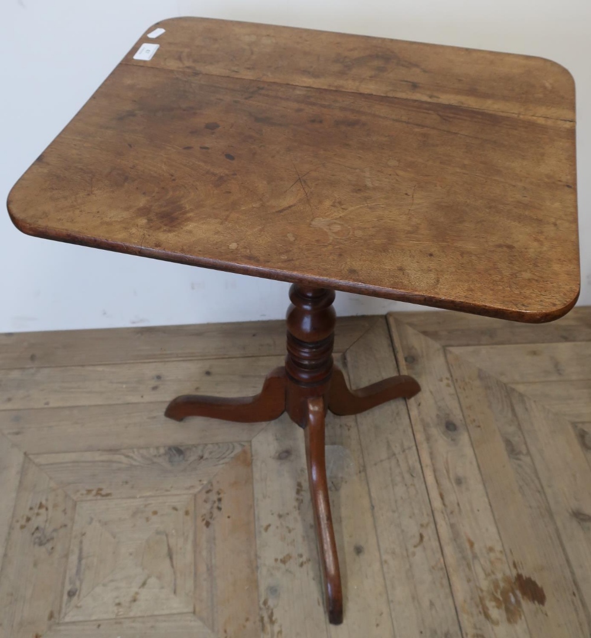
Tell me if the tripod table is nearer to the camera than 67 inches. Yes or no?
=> Yes
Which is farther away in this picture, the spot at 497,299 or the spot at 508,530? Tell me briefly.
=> Looks like the spot at 508,530.
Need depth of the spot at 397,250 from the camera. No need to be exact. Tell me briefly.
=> Around 42 inches.
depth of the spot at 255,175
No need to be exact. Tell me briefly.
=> Maybe 45 inches.
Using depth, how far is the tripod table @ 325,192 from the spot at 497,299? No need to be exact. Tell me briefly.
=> Roughly 10 inches in a straight line.
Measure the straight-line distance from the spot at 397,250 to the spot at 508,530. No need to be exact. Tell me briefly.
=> About 27 inches.
